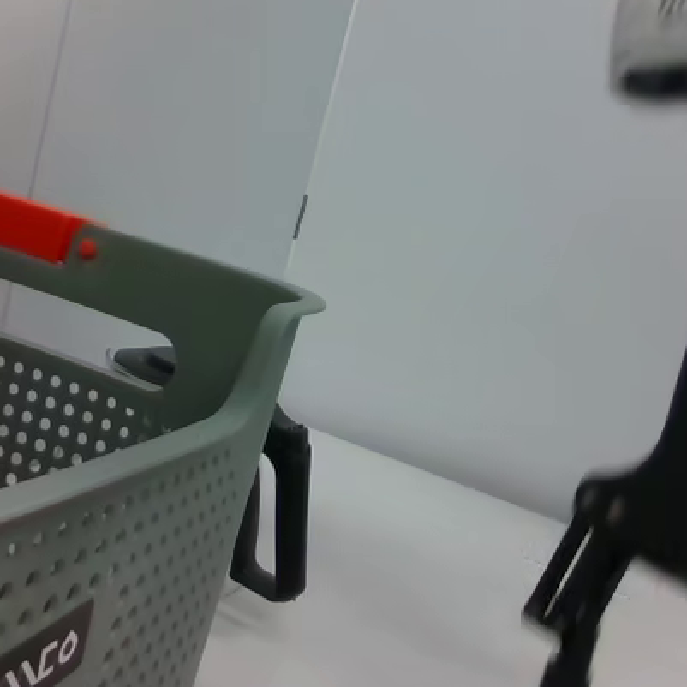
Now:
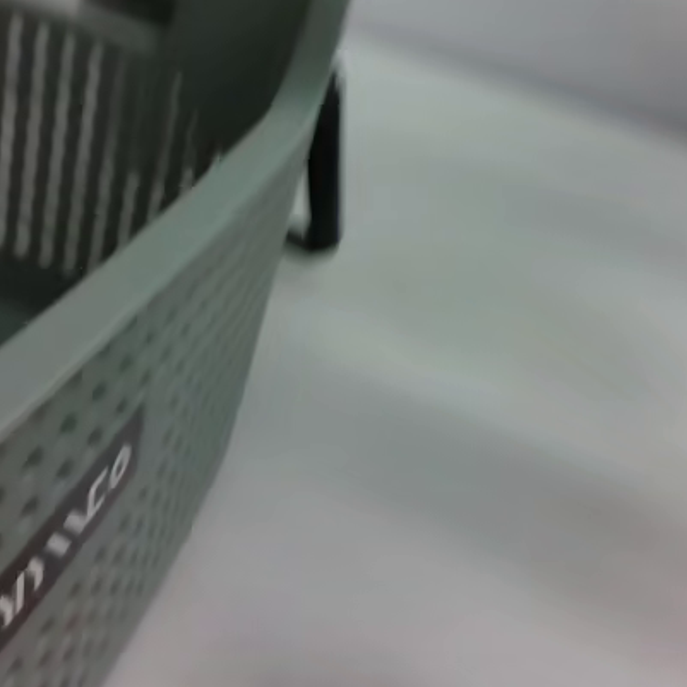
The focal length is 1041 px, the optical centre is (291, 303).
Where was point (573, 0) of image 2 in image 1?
[543, 423]
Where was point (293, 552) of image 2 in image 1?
out of view
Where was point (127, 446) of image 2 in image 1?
[75, 633]
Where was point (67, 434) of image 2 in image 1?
[31, 587]
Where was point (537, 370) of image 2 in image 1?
out of view
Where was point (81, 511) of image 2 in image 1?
[34, 665]
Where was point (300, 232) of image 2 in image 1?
[273, 578]
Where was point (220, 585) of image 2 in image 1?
out of view
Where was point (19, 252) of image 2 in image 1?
hidden
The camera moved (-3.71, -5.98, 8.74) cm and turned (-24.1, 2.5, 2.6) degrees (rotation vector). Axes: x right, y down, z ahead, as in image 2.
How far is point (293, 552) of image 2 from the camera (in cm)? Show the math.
Same point in image 1: out of view, so can't triangulate
Estimated depth ≈ 33.2 cm
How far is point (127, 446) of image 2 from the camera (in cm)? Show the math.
Same point in image 1: (75, 633)
Lens distortion: small
Without the rotation = (75, 633) rotated by (24.1, -2.5, -2.6) degrees = (42, 195)
Parallax in y = 195 − 446 = -251 px
Pixels from centre = 195 − 303 = -108 px
Depth = (focal length × move down − pixels from centre × move ahead) / parallax = (1041 × (-5.98) − (-108) × 8.74) / (-251) = (-6225.18 − (-943.92)) / (-251) = -5281.26 / (-251) = 21.0 cm
